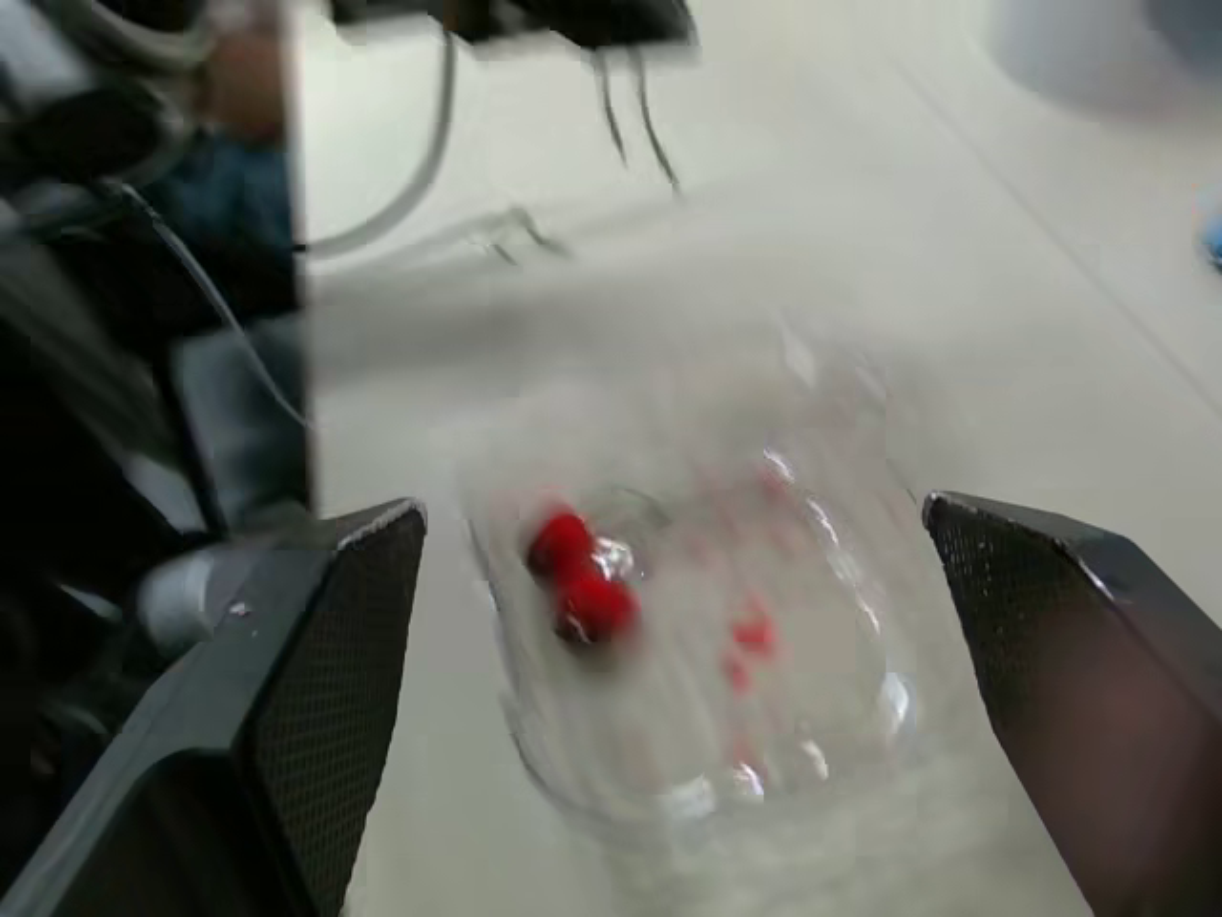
> how wide would u say the red cherry seen at x=562, y=545 is
[centimeters]
Probably around 2.8 cm.
